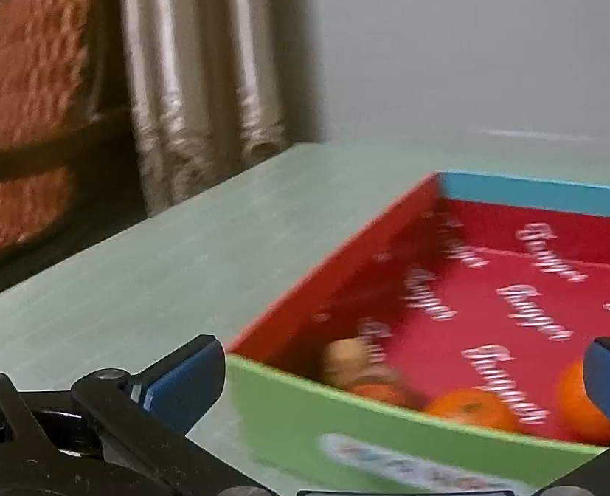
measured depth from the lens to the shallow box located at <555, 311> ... 29.8 centimeters
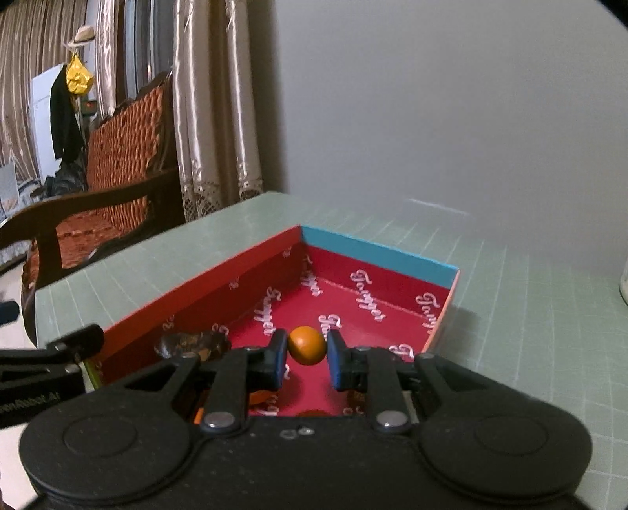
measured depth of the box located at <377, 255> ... 25.6 centimeters
